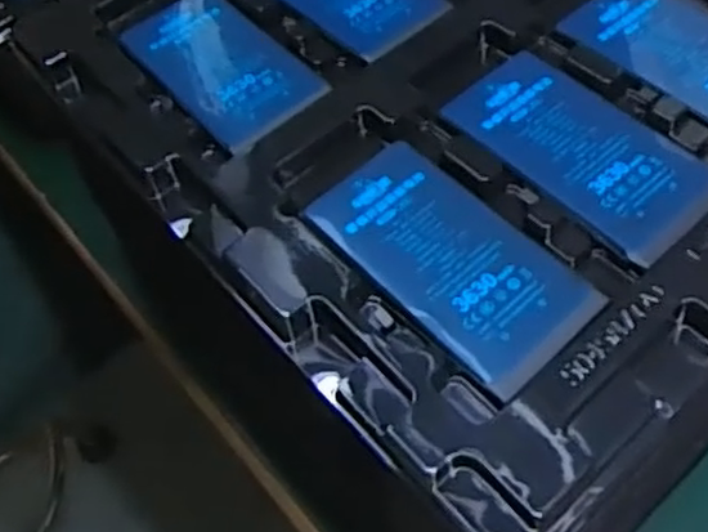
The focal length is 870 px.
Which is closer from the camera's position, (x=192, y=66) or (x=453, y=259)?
(x=453, y=259)

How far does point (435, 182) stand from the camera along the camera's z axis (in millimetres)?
275

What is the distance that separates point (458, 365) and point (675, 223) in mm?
79

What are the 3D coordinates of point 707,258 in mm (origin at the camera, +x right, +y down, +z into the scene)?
(99, -3, 243)

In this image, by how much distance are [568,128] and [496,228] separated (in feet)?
0.15

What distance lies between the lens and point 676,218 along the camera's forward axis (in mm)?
255

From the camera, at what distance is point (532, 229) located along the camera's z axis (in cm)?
26.0

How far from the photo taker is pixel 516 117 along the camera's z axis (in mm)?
286

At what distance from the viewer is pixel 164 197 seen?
0.973ft

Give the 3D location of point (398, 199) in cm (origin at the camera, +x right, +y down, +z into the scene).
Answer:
(1.4, -2.2, 27.3)

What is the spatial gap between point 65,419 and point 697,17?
100.7 centimetres

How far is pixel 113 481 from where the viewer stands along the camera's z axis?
1.19 metres

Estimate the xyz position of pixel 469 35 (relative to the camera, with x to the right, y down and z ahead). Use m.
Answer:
(0.042, -0.085, 0.308)

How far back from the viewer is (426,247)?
0.26m

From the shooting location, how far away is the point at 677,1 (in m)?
0.31

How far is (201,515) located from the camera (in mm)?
1233

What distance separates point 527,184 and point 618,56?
0.217ft

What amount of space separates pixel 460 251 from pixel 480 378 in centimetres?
4.1

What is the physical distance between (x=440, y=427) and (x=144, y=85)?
16.9 cm
